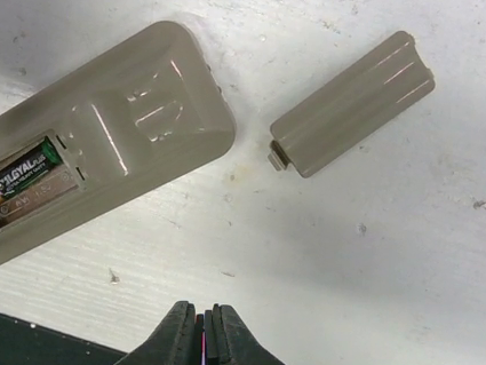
1. If someone blew on the remote from the side facing the middle of the photo, which way would it drift in the image, right or left?
left
2. Should someone behind the camera, looking the same way, grab the remote with their left or right hand if they want to reach across their body?
right
